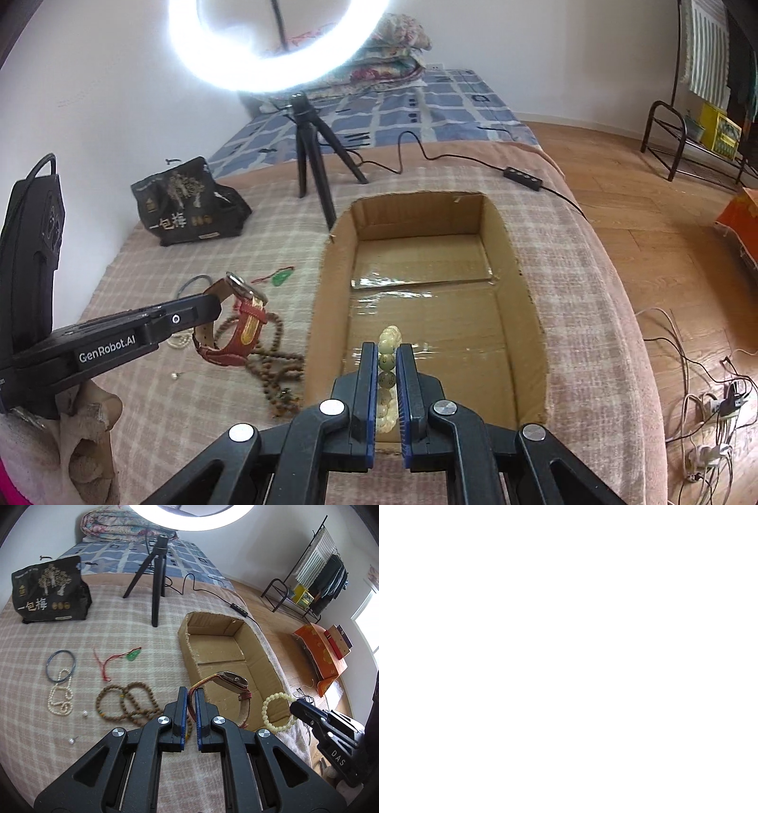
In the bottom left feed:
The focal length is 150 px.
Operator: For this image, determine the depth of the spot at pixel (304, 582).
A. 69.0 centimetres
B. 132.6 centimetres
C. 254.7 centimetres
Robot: B.
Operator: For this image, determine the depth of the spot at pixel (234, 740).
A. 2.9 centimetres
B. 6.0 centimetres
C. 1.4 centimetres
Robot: B.
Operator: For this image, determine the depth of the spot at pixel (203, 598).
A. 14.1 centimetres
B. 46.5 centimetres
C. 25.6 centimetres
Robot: B.
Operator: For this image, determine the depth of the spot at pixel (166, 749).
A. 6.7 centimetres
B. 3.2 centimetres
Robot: A.
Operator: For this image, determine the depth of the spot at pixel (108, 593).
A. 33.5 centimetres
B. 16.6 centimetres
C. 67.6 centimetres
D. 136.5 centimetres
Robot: A.
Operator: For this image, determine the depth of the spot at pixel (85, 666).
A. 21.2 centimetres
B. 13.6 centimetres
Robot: A.
